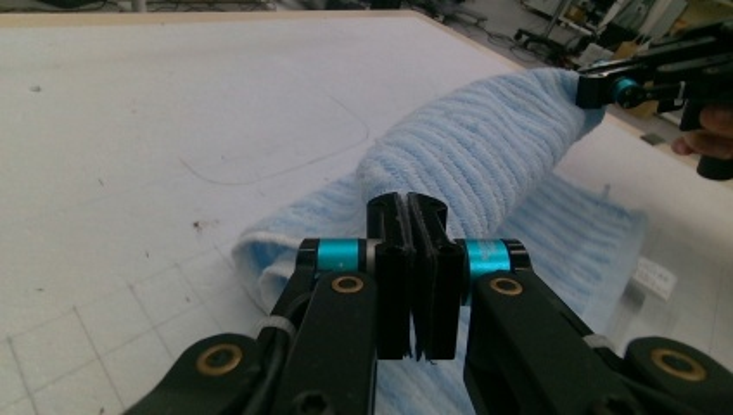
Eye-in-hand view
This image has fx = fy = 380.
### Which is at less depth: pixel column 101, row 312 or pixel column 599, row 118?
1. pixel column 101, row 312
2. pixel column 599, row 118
1

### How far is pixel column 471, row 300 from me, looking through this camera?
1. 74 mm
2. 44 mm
1

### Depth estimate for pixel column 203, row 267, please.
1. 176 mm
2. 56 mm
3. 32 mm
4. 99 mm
1

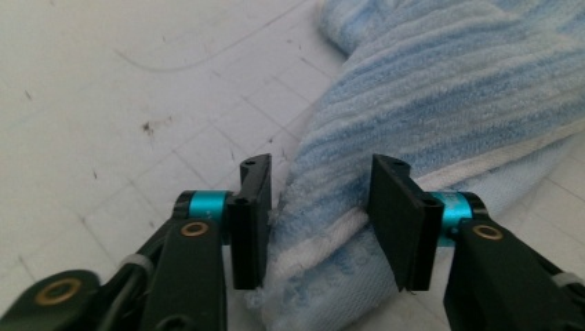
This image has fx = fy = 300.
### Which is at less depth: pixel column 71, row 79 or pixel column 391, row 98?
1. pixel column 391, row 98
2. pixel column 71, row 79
1

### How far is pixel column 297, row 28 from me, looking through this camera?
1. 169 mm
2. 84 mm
1

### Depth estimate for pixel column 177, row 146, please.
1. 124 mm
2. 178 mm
1

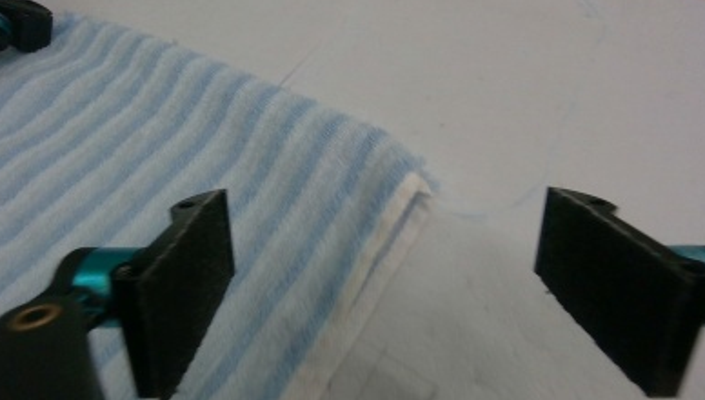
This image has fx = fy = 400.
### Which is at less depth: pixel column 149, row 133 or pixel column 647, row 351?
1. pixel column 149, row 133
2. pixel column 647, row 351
2

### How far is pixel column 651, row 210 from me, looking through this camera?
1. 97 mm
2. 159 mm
2

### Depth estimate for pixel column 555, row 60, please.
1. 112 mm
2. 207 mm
2

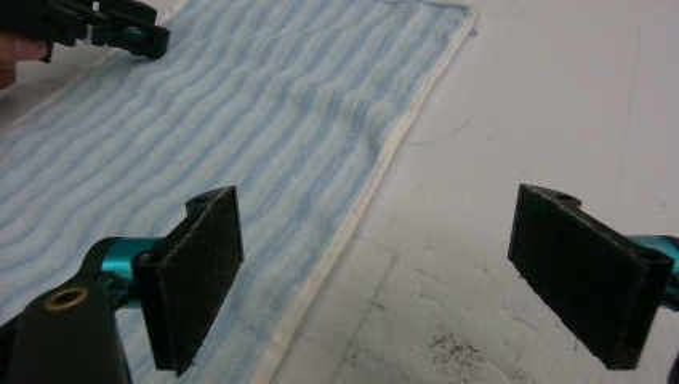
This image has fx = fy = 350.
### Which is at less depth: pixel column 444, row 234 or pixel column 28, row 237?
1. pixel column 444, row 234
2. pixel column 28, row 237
1

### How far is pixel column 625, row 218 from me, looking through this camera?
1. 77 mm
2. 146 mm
2

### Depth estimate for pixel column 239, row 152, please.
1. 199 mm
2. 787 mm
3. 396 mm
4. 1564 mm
1

